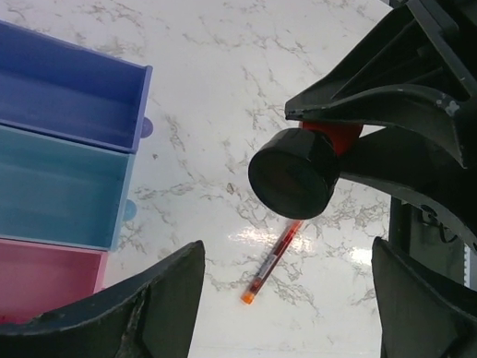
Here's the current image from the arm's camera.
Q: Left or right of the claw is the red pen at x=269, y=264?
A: left
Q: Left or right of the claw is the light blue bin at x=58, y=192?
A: left
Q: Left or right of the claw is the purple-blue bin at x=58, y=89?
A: left
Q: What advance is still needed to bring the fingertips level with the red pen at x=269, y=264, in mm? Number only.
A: 116
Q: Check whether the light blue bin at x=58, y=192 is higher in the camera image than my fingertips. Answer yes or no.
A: yes
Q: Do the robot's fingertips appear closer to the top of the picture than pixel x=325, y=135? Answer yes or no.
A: no
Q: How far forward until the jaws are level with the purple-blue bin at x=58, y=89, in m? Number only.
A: 0.20
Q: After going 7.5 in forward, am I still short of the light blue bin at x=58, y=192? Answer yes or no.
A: no
